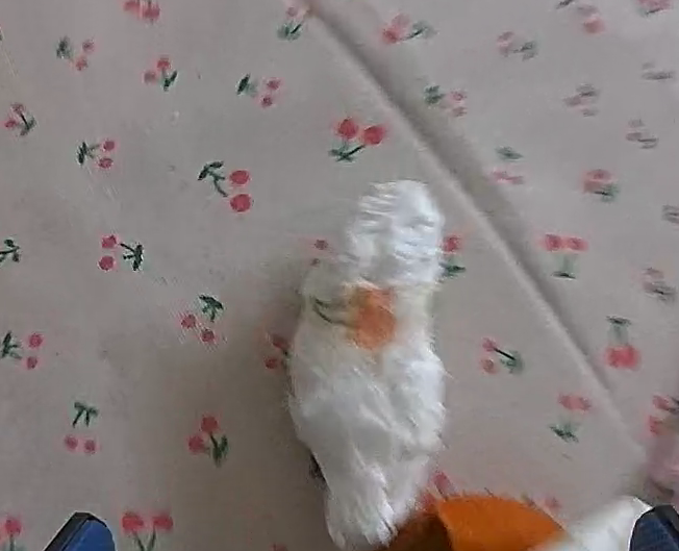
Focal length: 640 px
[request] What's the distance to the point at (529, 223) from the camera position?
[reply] 208 mm.
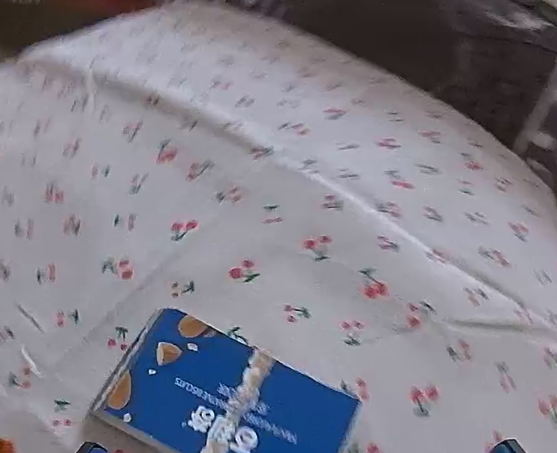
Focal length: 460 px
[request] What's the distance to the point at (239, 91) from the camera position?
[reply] 351 mm.
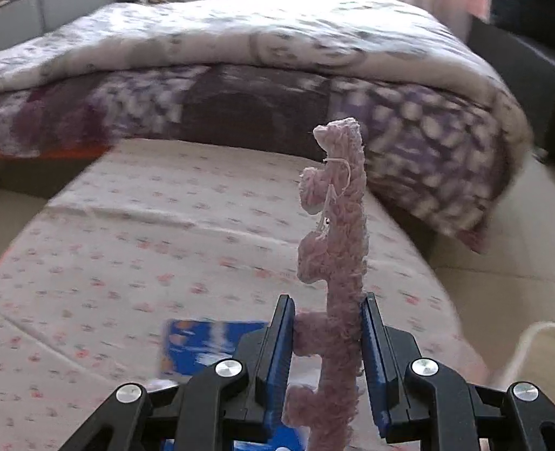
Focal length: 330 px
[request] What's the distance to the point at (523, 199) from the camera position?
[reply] 803 mm.
